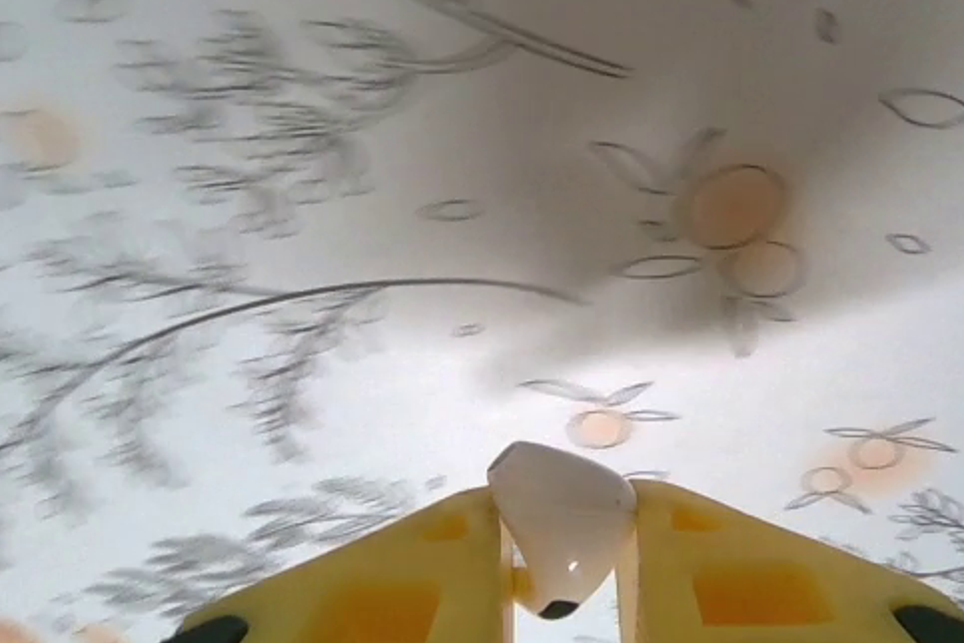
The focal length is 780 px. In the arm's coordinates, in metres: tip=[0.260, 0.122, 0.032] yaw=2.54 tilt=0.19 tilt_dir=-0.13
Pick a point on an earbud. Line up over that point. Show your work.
Earbud: at (555, 538)
Where the gripper would land: (591, 389)
Offset right in the image ~ 0.001 m
Offset up in the image ~ 0.011 m, ignoring height (the point only appears below the landing spot because of the viewpoint)
Image right, in the arm's axes = (cos(yaw), sin(yaw)) = (cos(2.54), sin(2.54)) = (-0.824, 0.566)
Image up, in the arm's axes = (-sin(yaw), cos(yaw)) = (-0.566, -0.824)
Move = offset right * image right + offset up * image up = 0.001 * (-0.824, 0.566) + 0.011 * (-0.566, -0.824) = (-0.007, -0.008) m
New position = tip + move = (0.260, 0.122) + (-0.007, -0.008) = (0.253, 0.114) m
Length of the move = sqrt((-0.007)**2 + (-0.008)**2) = 0.011 m
Already lined up (within 0.02 m)? 0.011 < 0.02, so yes
